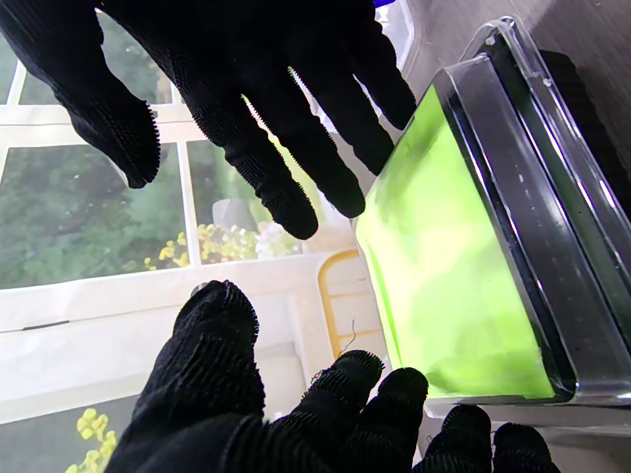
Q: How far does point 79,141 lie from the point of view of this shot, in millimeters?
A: About 492 millimeters from the camera.
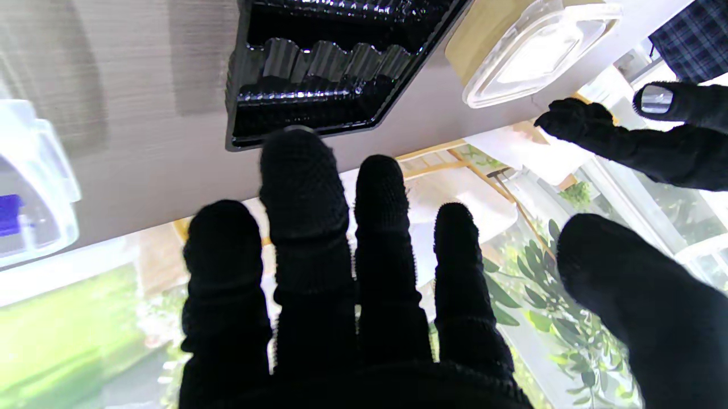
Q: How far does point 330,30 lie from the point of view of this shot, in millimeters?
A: About 198 millimeters from the camera.
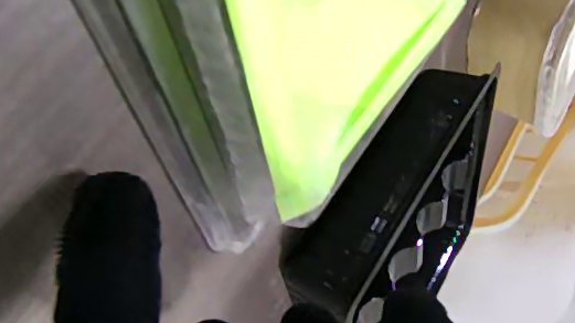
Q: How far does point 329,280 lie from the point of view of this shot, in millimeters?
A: About 229 millimeters from the camera.
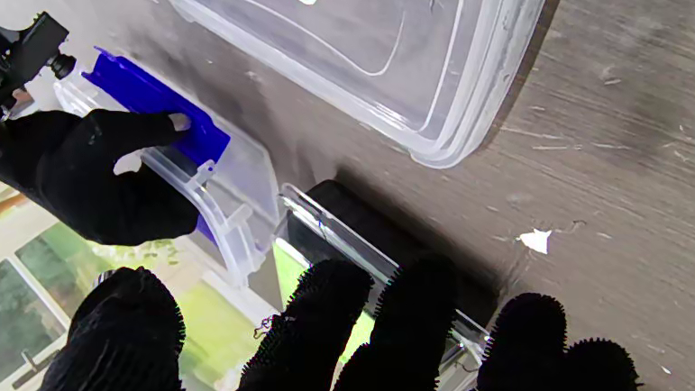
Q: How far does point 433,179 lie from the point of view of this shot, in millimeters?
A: About 249 millimeters from the camera.
